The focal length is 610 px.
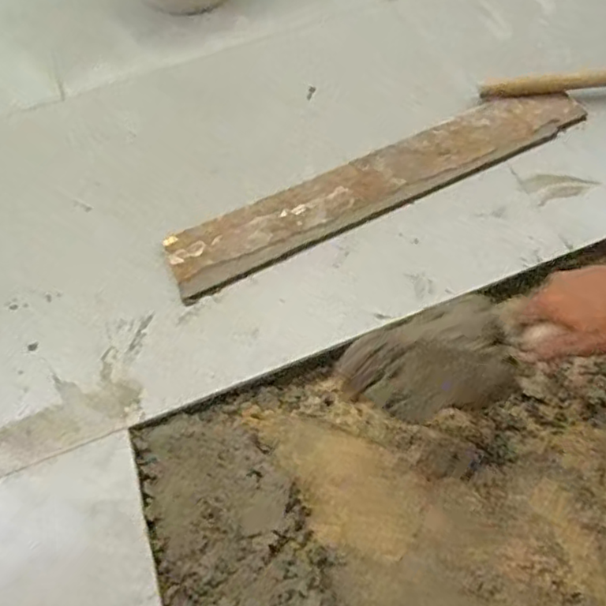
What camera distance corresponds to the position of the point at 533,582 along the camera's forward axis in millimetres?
640

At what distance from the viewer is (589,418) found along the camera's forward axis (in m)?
0.708

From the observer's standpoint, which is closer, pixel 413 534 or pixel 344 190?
pixel 413 534

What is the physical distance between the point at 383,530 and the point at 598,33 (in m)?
0.886

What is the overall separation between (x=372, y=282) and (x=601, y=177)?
0.364 m

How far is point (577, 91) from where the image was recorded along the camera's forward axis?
0.872 meters

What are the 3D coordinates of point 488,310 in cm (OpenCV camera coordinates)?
(18.9, 0.7, 60.8)

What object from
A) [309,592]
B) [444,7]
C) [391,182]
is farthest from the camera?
[444,7]

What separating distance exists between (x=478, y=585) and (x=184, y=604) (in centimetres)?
30.2

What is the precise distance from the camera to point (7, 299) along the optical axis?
0.848m

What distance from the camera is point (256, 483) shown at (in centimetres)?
71.9

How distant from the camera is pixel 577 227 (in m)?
0.788

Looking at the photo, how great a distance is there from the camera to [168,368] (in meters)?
0.776

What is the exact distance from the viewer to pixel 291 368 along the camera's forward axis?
0.772 meters

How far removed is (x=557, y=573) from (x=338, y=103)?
71.4cm

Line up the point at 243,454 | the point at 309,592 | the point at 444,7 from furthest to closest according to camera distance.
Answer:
the point at 444,7
the point at 243,454
the point at 309,592

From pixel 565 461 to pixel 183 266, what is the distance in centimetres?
53.0

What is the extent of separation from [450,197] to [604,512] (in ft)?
1.398

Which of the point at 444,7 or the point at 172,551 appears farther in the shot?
the point at 444,7

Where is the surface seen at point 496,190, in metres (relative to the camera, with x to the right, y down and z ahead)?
(0.274, -0.159, 0.828)

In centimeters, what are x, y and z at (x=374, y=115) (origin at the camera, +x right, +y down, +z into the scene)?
(11.6, -30.4, 95.6)

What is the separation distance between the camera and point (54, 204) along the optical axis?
35.57 inches

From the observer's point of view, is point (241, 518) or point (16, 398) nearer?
point (241, 518)
